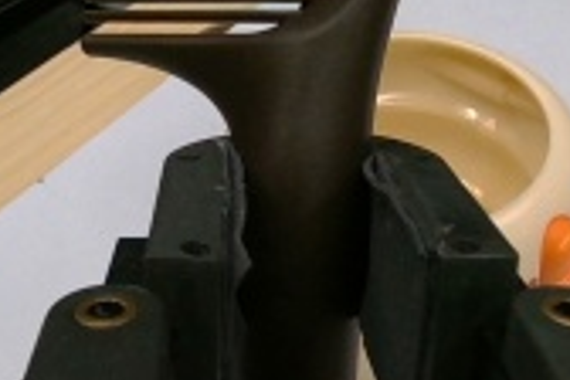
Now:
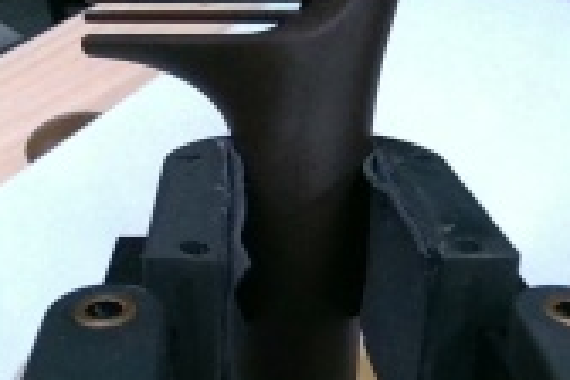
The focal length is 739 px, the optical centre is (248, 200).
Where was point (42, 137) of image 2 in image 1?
hidden
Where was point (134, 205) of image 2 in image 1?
hidden
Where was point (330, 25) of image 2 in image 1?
moved
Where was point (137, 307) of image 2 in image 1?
on the gripper
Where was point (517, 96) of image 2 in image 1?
out of view
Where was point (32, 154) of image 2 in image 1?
hidden
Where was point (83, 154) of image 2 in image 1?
hidden
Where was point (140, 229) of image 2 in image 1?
hidden
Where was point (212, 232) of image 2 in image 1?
on the gripper
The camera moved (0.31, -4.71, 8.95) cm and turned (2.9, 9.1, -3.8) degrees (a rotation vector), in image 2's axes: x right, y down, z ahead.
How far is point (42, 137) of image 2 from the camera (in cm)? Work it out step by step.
Same point in image 1: hidden, so can't triangulate
Depth by eye ≈ 34.6 cm
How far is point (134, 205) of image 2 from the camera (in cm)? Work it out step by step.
Same point in image 1: hidden, so can't triangulate
Depth by eye ≈ 28.8 cm
